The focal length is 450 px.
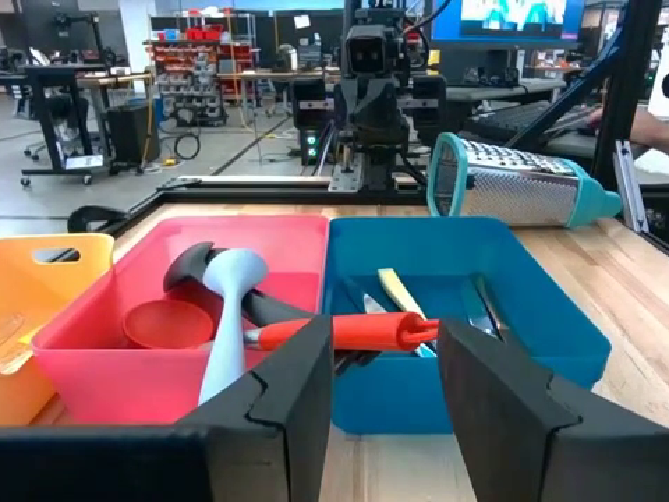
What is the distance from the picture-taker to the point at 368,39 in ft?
1.611

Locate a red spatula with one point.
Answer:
[356,332]

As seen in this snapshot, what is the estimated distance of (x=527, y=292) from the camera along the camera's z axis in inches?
15.46

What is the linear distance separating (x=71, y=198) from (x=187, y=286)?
2755 mm

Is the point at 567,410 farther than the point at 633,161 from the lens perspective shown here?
No

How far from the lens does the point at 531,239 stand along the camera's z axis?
57.2 centimetres

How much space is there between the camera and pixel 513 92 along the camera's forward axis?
1.154m

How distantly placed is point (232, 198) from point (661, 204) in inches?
26.41

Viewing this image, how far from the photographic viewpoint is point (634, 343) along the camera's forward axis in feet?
1.225

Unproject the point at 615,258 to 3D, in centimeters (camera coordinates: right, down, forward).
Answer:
(32.5, 0.9, 51.0)

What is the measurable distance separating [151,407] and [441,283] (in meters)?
0.305

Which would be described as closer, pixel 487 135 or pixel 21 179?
pixel 487 135

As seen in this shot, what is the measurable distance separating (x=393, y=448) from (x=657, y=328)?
27.5 cm

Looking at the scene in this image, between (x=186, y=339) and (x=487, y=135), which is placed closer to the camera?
(x=186, y=339)

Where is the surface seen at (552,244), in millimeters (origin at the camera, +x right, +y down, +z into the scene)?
(271, -8, 554)

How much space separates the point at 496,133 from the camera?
0.886 meters

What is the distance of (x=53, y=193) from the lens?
2789 mm

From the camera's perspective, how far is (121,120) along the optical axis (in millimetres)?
3302
